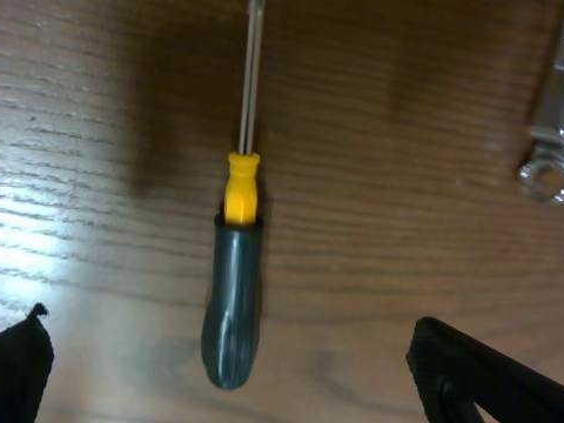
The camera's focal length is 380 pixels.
Question: Is the perpendicular distance from the screwdriver at (232,317) to the gripper's pointing axis greater than 0.011 m?
1) No
2) Yes
Answer: 2

Question: Horizontally in the image, is the small metal wrench at (555,158) on the left or the right of the yellow handle at (242,200)?
1) right
2) left
Answer: 1

Question: In the frame, which way do you look from the screwdriver at (232,317) to find the yellow handle at (242,200): down or up?
1) down
2) up
Answer: 2

Question: I need the image direction: is the screwdriver at (232,317) up or down from the small metal wrench at (555,158) in this shot?
1) down
2) up
Answer: 1

